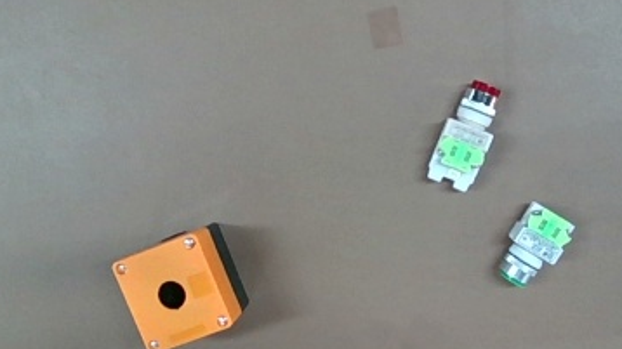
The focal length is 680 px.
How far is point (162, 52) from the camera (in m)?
0.544
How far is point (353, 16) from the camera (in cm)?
53.0
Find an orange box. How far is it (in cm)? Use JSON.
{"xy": [181, 287], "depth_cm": 51.9}
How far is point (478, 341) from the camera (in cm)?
56.2
